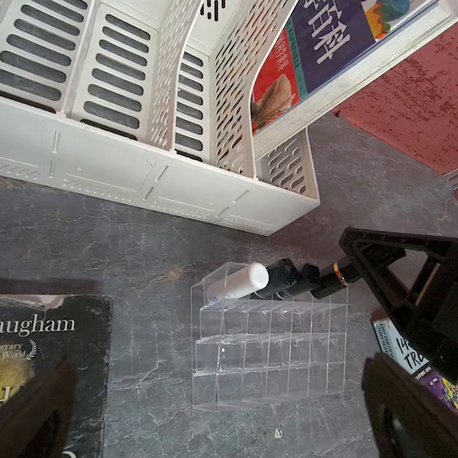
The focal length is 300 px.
The organizer at column 266, row 348: still ahead of the fingertips after they advance 8 cm in the direction they face? Write 1 for yes and 0 for no.
1
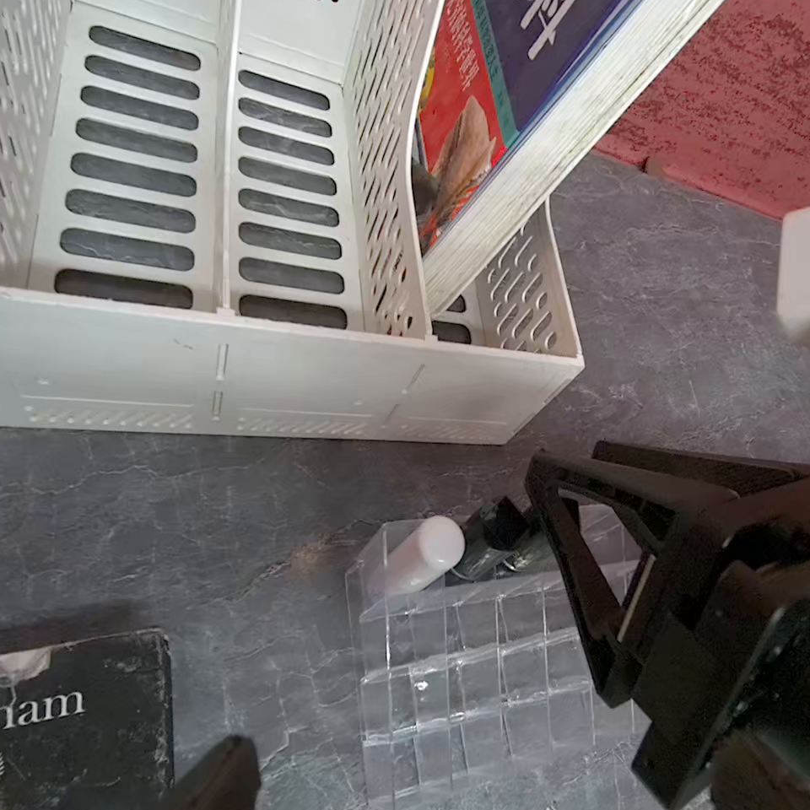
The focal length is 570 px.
The organizer at column 45, row 189: still ahead of the fingertips after they advance 10 cm in the direction they face? Write 1 for yes and 0 for no.
1
